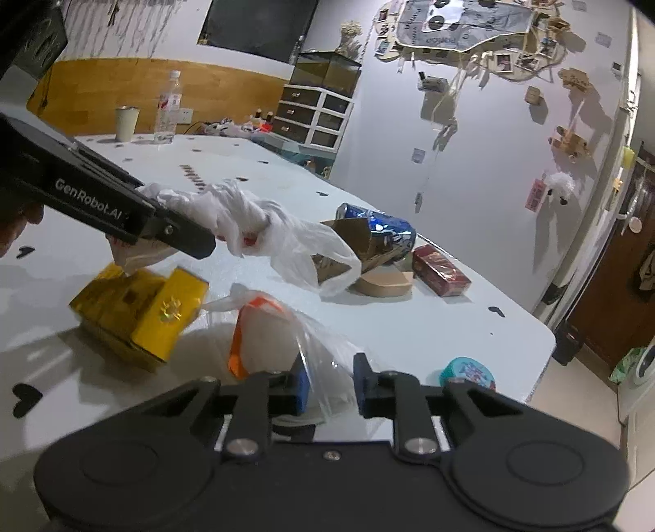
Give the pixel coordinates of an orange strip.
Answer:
(237, 353)

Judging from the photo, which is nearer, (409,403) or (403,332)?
(409,403)

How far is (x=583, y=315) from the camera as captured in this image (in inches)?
84.47

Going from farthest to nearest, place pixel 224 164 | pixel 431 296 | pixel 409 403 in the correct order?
pixel 224 164
pixel 431 296
pixel 409 403

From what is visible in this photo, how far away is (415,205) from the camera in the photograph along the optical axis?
1.160m

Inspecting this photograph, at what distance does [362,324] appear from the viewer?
27.9cm

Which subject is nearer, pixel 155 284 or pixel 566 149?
pixel 155 284

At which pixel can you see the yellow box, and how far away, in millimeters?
(139, 311), 156 millimeters

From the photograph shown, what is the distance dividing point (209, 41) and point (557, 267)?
193.1 centimetres

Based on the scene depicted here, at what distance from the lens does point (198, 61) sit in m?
1.194

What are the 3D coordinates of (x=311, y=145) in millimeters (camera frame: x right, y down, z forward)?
(-108, -655, 1334)

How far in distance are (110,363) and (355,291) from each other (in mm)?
244

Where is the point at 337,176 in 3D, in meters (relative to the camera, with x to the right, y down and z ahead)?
(0.017, -0.545, 1.474)

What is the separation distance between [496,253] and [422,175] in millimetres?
422

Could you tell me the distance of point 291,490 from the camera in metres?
0.044

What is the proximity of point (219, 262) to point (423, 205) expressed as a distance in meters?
0.999

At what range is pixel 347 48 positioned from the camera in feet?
3.931

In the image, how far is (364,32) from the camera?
1.159 metres

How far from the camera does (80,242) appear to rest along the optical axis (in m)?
0.245
